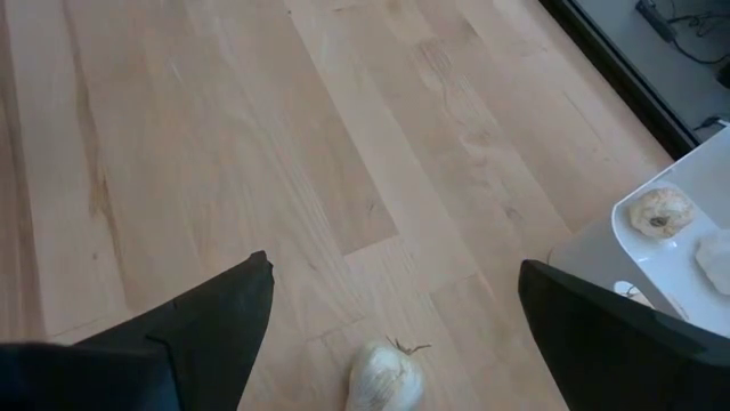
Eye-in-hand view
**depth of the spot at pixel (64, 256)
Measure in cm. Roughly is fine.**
Roughly 24 cm.

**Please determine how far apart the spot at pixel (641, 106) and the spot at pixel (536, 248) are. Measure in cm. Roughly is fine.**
Roughly 22 cm.

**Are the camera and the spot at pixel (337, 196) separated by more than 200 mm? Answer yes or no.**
Yes.

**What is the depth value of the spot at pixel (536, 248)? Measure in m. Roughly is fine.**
Roughly 0.30 m.

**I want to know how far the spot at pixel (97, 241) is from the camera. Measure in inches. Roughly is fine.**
Roughly 10 in.

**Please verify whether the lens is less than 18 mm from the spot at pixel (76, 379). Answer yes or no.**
No.

